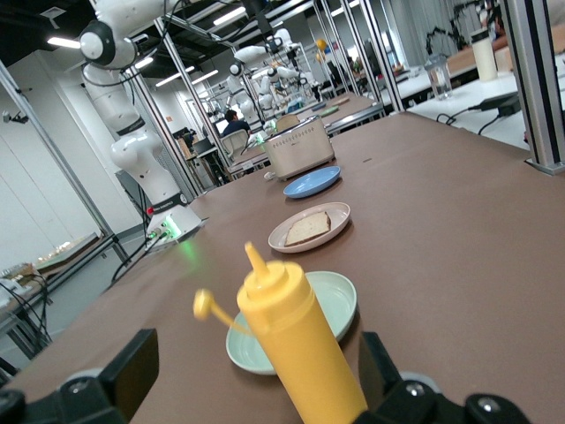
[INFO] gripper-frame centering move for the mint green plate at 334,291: 8.8 cm right / 9.7 cm down
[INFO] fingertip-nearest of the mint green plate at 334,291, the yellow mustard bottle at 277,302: yellow mustard bottle
